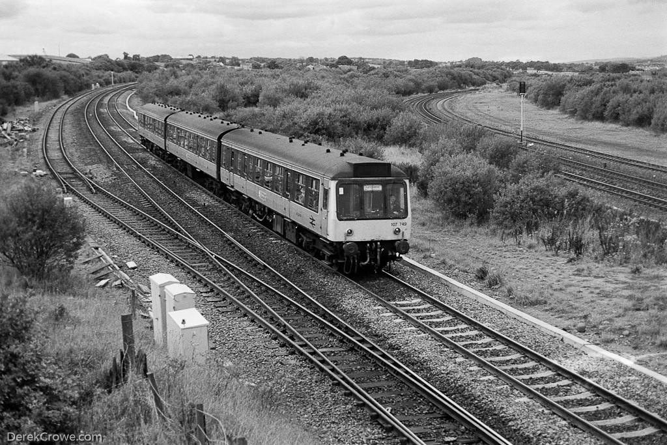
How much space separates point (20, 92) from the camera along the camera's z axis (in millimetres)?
57531

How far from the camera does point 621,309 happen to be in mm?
12586

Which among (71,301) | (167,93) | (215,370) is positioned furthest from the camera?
(167,93)

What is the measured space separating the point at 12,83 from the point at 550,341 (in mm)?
57246

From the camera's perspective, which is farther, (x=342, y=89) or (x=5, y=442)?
(x=342, y=89)

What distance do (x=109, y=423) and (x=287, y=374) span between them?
12.2ft

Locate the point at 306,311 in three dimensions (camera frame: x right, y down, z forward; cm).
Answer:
(-51, 166, 1274)

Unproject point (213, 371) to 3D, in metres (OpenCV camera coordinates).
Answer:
(-1.64, 2.05, 9.31)

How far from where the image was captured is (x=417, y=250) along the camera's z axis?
57.1 feet

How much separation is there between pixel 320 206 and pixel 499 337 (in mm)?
5387

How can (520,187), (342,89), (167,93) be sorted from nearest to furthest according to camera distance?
(520,187), (342,89), (167,93)

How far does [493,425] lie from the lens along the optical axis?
28.6 feet

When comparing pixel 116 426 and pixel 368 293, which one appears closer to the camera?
pixel 116 426

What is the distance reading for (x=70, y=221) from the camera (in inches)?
590

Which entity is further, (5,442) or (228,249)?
(228,249)

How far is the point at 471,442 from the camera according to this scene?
833 cm

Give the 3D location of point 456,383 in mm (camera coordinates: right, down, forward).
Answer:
(1800, 2346, 9898)

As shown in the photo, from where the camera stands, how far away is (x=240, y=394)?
8789mm

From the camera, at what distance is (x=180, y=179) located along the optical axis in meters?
27.7

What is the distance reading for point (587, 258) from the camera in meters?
15.9

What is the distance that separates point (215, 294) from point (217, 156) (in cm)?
991

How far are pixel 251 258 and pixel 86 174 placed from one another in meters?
14.2

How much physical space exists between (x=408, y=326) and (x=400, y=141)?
24683mm
